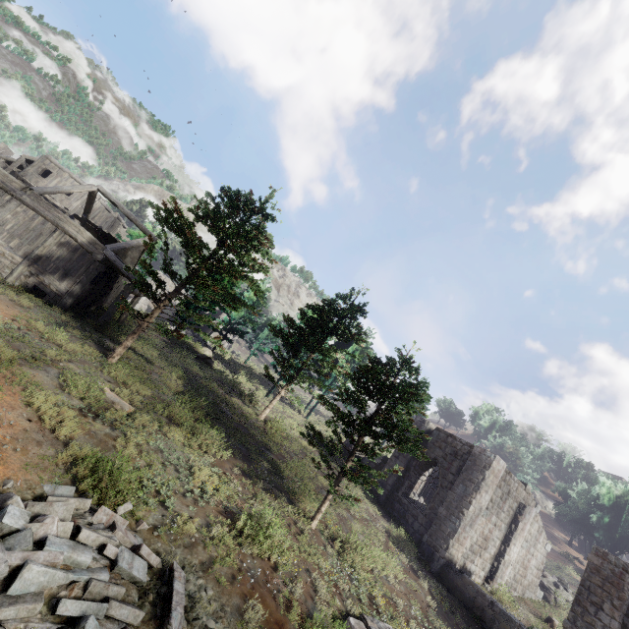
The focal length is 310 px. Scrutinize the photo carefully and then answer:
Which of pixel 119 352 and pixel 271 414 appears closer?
pixel 119 352

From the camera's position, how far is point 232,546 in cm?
785

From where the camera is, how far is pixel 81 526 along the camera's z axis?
5.55 meters

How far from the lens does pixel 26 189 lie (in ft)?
54.5

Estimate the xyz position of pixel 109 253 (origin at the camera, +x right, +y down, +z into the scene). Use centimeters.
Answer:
(-1149, -345, 1764)

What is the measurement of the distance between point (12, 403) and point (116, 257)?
12.4 metres

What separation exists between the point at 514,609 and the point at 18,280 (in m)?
31.4

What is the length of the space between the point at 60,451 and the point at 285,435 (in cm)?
1482

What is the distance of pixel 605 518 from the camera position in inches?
1542

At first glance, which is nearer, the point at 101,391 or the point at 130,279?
the point at 101,391

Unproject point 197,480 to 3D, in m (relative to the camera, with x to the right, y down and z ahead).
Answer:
(-3.55, 5.01, 9.52)

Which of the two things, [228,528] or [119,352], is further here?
[119,352]

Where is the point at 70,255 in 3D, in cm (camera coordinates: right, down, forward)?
(-1321, -322, 1702)

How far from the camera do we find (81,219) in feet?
77.5

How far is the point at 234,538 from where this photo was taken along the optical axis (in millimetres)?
8305

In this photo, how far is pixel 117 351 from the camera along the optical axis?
13.8 metres

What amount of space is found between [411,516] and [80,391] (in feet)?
60.4

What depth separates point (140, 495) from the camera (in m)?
7.82

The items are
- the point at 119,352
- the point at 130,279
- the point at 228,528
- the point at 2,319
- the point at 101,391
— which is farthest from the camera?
the point at 130,279

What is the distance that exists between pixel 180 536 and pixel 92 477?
2402 millimetres

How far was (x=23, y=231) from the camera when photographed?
16266 mm

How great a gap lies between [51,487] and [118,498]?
1.26m

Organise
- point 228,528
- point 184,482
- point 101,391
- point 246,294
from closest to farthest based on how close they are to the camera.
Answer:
1. point 228,528
2. point 184,482
3. point 101,391
4. point 246,294
